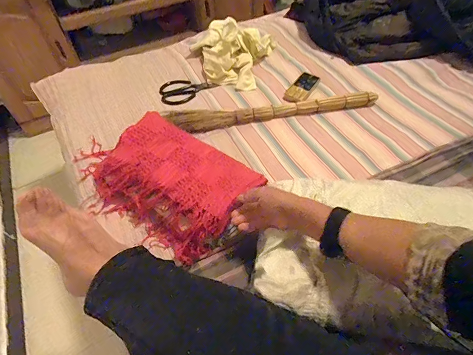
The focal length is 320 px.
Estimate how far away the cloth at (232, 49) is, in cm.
95.8
